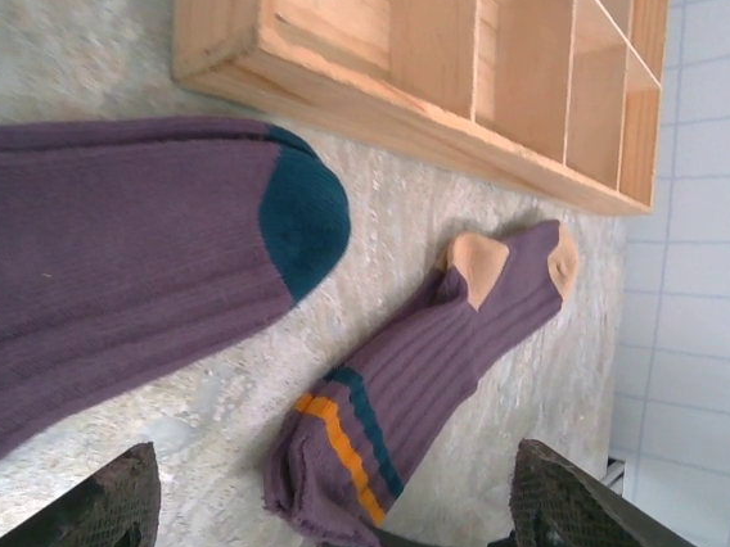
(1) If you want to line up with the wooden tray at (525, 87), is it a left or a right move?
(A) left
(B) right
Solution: B
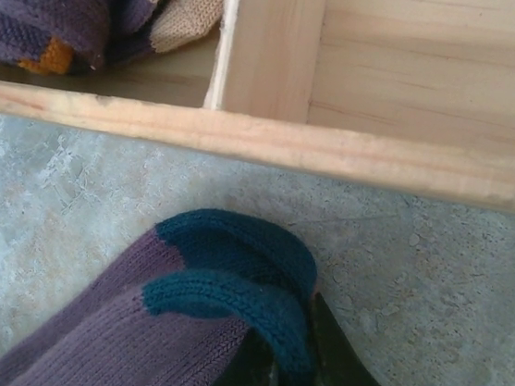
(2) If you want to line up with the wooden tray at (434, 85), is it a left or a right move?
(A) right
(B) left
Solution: A
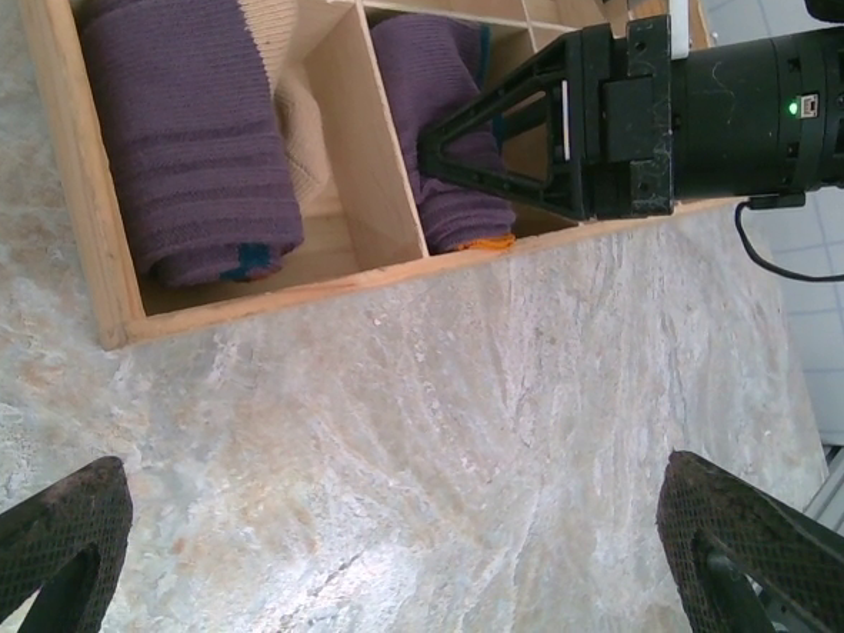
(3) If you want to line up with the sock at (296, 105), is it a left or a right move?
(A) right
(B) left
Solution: B
